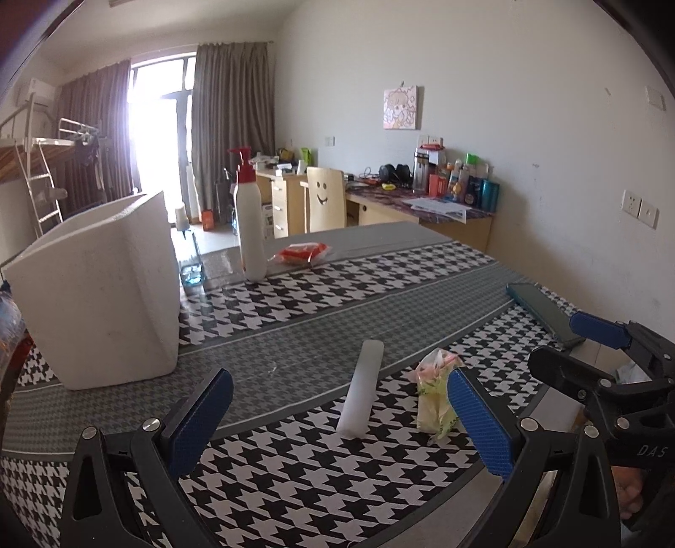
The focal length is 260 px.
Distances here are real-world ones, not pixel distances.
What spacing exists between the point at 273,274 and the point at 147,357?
23.9cm

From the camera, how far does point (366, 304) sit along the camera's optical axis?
0.336 m

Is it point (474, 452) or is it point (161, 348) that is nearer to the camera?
point (474, 452)

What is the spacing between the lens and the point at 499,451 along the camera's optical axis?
6.0cm

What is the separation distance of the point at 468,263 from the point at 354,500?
46.1 cm

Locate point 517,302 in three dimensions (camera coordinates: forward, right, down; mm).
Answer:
(350, 289, 14)

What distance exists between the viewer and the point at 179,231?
32.2cm

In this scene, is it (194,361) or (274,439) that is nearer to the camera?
(274,439)

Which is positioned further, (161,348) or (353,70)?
(353,70)

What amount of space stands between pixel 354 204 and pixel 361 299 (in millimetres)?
875

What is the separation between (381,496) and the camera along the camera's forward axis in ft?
0.441

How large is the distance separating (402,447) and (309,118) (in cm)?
283.5

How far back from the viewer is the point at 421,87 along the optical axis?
1.094m

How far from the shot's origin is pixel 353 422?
181 mm

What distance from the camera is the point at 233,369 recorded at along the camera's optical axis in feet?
0.754

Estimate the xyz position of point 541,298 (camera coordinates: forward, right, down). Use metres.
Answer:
(0.341, 0.338, 0.008)

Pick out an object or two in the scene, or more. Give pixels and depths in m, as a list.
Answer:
- houndstooth table [295,303]: 0.331 m

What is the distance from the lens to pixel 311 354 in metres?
0.255
